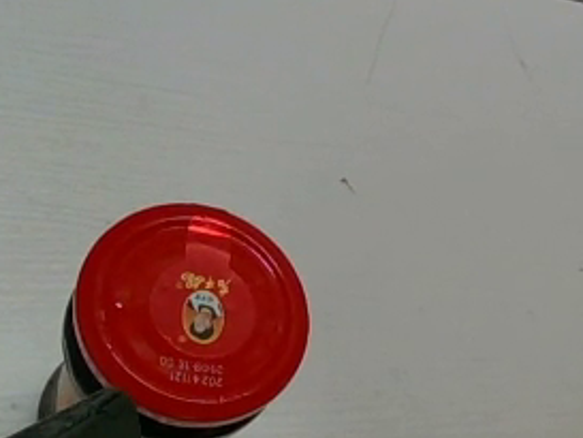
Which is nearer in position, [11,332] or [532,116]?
[11,332]

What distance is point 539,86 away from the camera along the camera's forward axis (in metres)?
0.537

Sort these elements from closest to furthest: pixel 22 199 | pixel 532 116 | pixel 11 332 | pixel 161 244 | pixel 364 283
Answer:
1. pixel 161 244
2. pixel 11 332
3. pixel 22 199
4. pixel 364 283
5. pixel 532 116

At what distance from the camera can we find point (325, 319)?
0.404 meters

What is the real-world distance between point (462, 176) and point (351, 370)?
0.145m

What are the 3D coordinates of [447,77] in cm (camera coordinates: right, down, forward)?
(9.5, -8.5, 51.1)

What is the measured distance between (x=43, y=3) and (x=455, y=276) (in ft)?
0.805

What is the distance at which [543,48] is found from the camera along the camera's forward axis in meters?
0.557

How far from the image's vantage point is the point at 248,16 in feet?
1.568

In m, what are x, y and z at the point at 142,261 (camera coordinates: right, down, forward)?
(-0.040, 0.012, 0.238)

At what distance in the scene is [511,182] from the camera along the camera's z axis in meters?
0.489

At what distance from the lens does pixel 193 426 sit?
0.226 metres

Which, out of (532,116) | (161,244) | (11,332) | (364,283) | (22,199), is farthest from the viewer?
(532,116)

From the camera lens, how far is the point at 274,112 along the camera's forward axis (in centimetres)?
45.2

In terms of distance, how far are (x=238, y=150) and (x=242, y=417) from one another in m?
0.222

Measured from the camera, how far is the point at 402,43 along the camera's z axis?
510 millimetres

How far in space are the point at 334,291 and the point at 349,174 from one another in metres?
0.071

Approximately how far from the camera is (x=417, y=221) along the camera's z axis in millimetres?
452

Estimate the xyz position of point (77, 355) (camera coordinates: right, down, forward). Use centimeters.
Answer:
(-5.8, 3.8, 23.5)

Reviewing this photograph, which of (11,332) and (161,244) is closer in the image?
(161,244)

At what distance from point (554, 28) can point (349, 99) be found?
0.186 meters

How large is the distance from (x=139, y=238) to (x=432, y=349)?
0.216 meters

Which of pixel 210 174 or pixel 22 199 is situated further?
pixel 210 174
